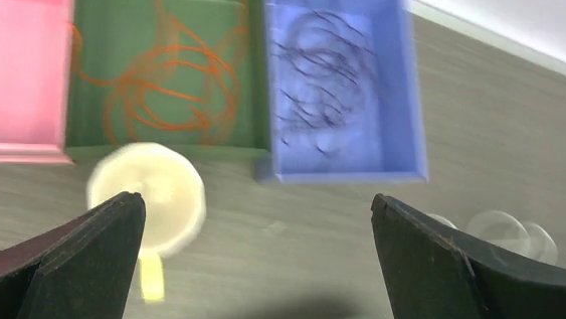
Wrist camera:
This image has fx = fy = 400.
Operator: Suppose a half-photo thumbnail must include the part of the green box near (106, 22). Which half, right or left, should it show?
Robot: Left
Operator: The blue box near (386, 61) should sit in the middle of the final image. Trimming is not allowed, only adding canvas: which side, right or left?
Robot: Right
